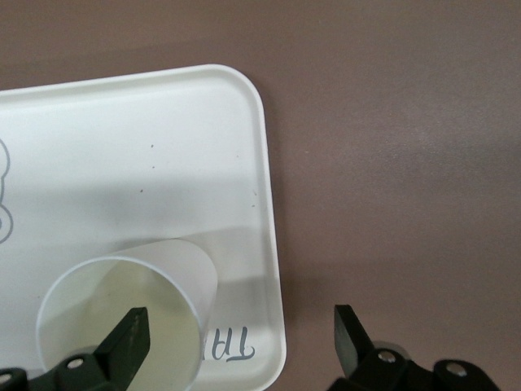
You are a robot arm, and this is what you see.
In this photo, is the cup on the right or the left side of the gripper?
left

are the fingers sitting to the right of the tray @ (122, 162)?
yes

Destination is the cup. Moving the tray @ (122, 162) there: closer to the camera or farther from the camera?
closer

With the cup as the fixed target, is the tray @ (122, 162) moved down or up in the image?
down

